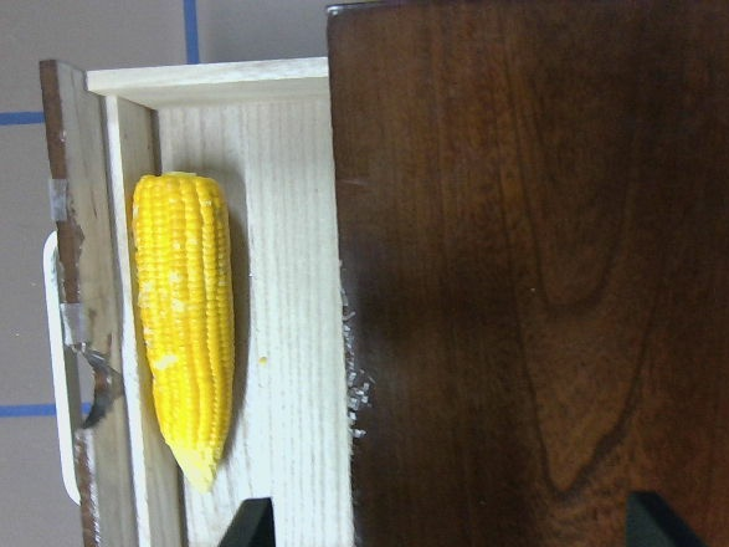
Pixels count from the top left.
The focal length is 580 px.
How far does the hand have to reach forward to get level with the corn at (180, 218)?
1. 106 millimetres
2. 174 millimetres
2. 174 millimetres
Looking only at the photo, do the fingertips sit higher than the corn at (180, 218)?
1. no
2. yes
1. no
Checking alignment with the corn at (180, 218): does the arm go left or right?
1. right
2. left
2. left
